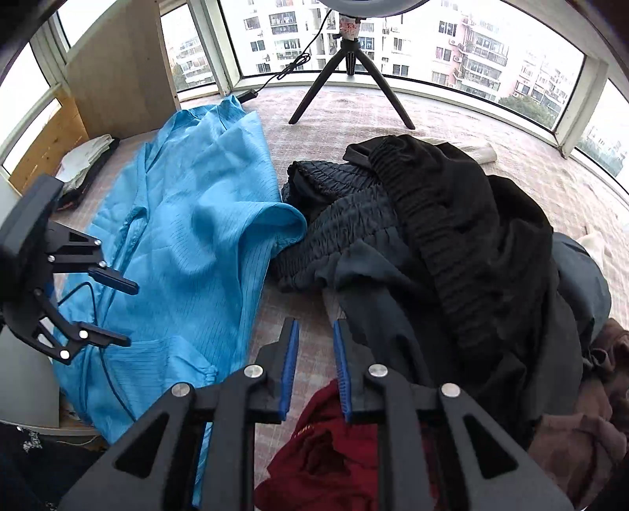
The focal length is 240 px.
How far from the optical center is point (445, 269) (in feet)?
0.427

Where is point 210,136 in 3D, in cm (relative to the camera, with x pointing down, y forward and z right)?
(-20.5, 33.4, -17.0)

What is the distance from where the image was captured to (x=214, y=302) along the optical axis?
0.235 meters

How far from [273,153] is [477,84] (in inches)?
19.02

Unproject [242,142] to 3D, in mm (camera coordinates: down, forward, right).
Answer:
(-175, 314, -105)

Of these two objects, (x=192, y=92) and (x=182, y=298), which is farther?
(x=192, y=92)

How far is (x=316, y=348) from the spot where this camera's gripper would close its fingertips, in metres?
0.088

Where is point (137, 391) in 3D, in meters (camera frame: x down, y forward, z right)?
(0.144, 0.189, -0.198)

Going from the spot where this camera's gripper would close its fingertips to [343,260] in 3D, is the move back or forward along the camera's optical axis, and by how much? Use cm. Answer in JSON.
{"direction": "forward", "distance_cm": 3.5}

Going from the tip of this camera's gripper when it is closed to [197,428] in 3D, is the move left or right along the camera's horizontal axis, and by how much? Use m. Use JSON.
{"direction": "left", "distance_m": 0.038}

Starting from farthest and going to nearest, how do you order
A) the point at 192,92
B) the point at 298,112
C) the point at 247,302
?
the point at 192,92 → the point at 298,112 → the point at 247,302

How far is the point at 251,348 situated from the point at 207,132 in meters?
0.342

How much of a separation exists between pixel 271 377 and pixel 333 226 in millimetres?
128

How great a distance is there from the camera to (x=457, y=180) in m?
0.132

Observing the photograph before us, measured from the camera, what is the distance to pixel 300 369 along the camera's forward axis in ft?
0.659

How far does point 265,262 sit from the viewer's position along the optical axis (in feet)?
0.682

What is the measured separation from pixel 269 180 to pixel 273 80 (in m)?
0.358

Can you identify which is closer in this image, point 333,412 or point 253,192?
point 333,412

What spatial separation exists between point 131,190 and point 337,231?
0.387 m

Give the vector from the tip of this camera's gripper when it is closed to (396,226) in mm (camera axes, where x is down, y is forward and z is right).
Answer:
(-61, 27, 53)

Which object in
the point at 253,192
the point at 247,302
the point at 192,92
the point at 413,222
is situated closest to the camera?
the point at 413,222

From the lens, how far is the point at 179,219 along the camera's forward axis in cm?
27.3

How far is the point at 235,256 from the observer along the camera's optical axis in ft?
0.647

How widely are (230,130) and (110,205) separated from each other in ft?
0.867

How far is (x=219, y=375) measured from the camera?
204 mm

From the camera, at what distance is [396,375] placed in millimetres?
70

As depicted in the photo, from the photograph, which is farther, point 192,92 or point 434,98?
point 192,92
